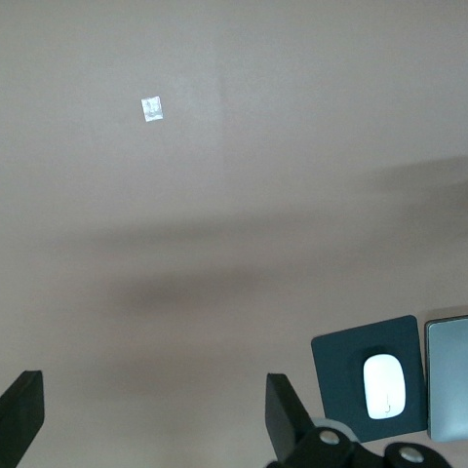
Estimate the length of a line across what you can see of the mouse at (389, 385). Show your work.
Real size ≈ 6.0 cm
Edges: (365, 388), (405, 384)
Size in pixels = √((405 − 365)² + (388 − 384)²) = 40 px
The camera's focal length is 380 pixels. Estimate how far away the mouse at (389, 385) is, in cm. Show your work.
Depth = focal length × real size / size in pixels = 380 × 6.0 / 40 = 57.0 cm
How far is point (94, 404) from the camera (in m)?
0.609
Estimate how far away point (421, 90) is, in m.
0.498
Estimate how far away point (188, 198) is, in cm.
53.5
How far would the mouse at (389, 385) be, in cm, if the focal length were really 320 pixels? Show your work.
Depth = focal length × real size / size in pixels = 320 × 6.0 / 40 = 48.0 cm
